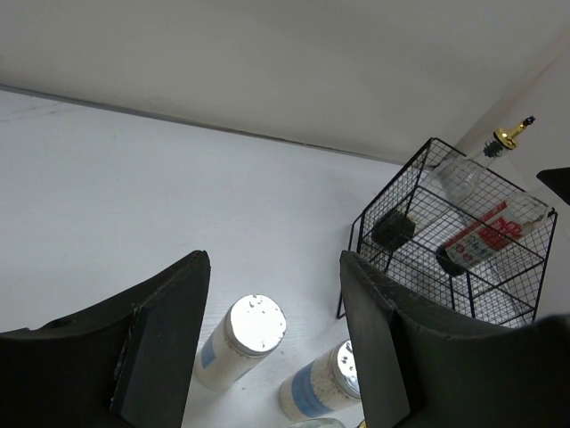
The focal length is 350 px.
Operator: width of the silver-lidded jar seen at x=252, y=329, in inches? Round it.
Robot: 2
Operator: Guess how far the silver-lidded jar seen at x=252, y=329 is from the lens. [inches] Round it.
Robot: 13
